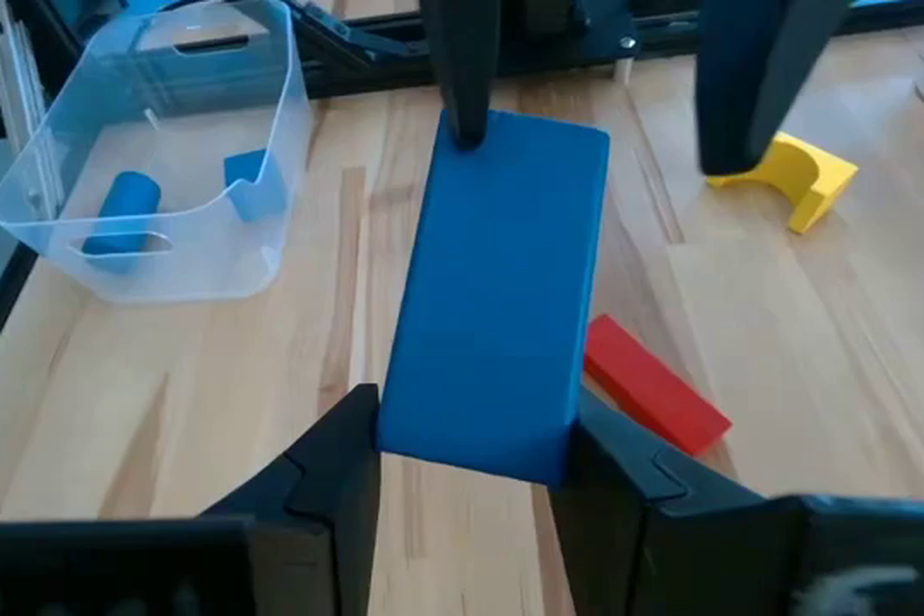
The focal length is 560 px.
1. What is the longest dimension of the blue block near column 485, row 368? Round it.
2 inches
2. Length of the straight line joining the red block near column 649, row 390 and the blue block near column 485, row 368? Round it.
8 inches
3. ok so the blue block near column 485, row 368 and the red block near column 649, row 390, which one is further away from the camera in this shot
the red block
4. Give your best guess for how wide the blue block near column 485, row 368 is. Round it.
1 inch
